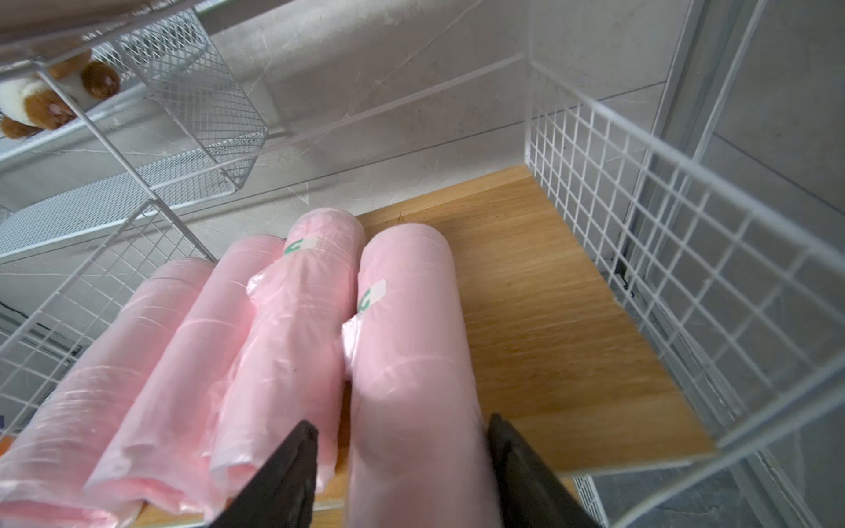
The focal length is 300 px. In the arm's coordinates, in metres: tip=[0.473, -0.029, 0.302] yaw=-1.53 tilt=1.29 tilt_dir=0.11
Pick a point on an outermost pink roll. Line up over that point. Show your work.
Outermost pink roll: pixel (83, 409)
Where the gripper would land: (408, 433)
Error right in the picture ≈ -0.145 m
Error up in the picture ≈ 0.018 m
Picture right, in the arm's axes = (cos(yaw), sin(yaw)) = (cos(-1.53), sin(-1.53)) = (0.041, -0.999)
Picture up, in the arm's axes = (-sin(yaw), cos(yaw)) = (0.999, 0.041)
Move = error right · picture right + error up · picture up = -0.145 · (0.041, -0.999) + 0.018 · (0.999, 0.041) = (0.012, 0.146) m
Goal = tip + move = (0.473, -0.029) + (0.012, 0.146) = (0.485, 0.117) m
Distance to move = √(0.012² + 0.146²) = 0.146 m
Lined up to begin with (within 0.02 m)? 0.146 ≥ 0.02, so no
